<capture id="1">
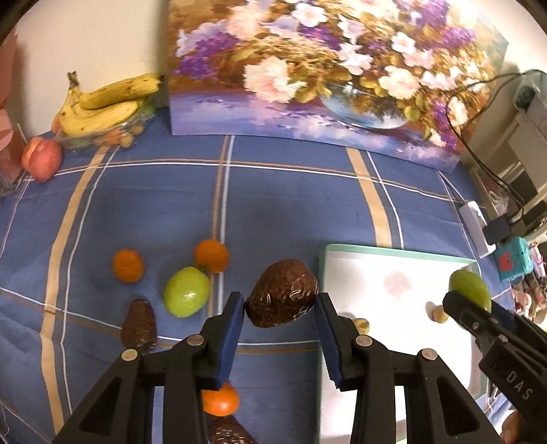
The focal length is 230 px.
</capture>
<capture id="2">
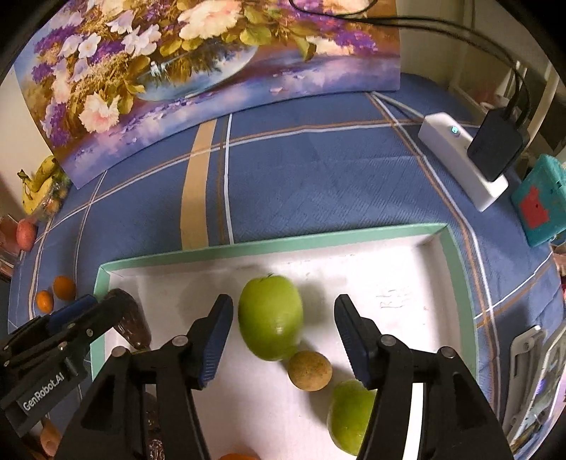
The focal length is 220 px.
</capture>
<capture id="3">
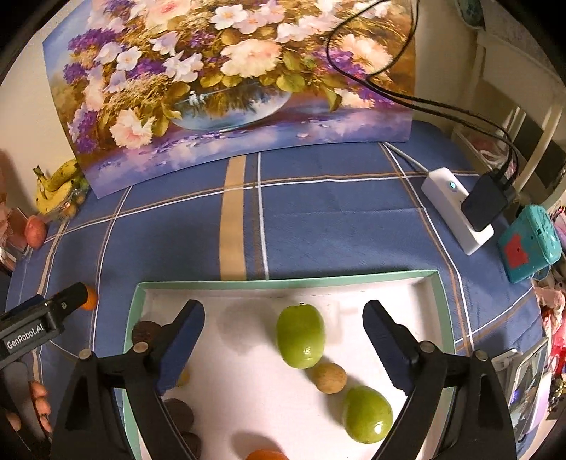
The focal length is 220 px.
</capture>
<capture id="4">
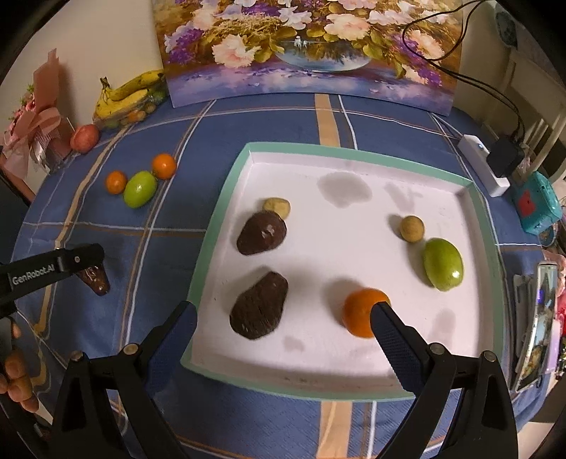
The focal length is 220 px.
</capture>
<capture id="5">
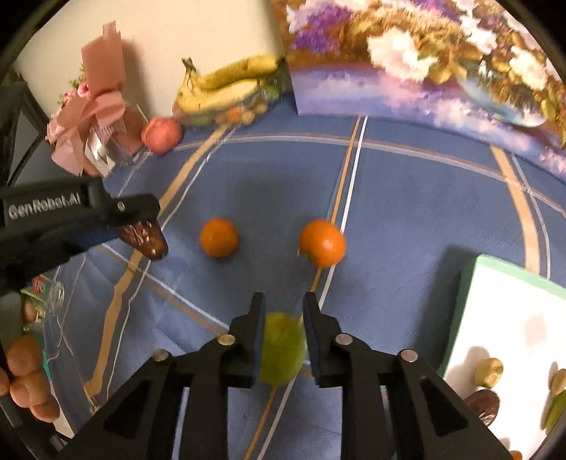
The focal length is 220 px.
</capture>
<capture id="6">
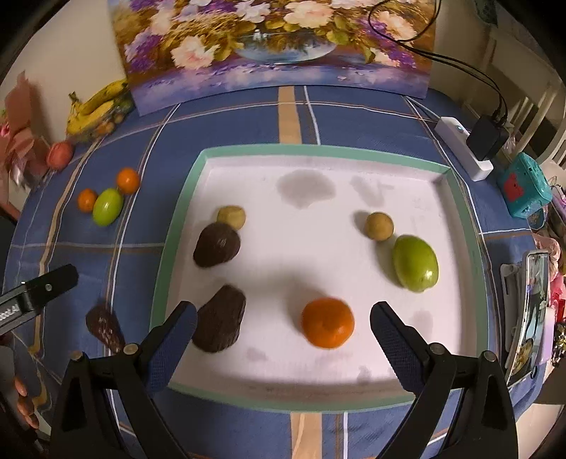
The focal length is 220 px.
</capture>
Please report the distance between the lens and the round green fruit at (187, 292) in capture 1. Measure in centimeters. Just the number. 18.1
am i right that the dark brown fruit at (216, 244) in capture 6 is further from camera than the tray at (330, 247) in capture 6 No.
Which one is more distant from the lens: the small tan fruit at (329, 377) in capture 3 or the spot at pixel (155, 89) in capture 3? spot at pixel (155, 89) in capture 3
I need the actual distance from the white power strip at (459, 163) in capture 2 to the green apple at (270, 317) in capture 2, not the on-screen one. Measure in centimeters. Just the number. 22.1
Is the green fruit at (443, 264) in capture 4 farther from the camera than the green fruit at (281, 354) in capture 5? Yes.
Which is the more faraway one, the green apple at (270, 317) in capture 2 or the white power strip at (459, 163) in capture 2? white power strip
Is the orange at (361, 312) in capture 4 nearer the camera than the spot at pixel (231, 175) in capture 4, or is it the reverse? orange at (361, 312) in capture 4
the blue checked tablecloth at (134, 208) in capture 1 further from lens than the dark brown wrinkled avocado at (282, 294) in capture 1 Yes.
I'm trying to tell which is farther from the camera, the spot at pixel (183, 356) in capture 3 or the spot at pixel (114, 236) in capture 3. spot at pixel (114, 236) in capture 3
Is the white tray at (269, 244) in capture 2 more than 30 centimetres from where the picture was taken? No.
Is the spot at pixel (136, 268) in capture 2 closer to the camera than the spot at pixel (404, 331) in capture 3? No.
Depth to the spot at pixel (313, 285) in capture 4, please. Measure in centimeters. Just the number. 18.0
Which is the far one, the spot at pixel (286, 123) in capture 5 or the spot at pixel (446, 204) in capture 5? spot at pixel (286, 123) in capture 5
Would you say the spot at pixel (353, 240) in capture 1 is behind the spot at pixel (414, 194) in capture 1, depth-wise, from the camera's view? No.
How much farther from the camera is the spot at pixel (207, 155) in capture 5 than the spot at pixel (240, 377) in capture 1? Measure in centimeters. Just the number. 11.4
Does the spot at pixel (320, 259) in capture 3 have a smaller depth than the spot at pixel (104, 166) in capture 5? Yes.
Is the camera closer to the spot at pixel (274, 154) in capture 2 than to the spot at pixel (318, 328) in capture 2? No.
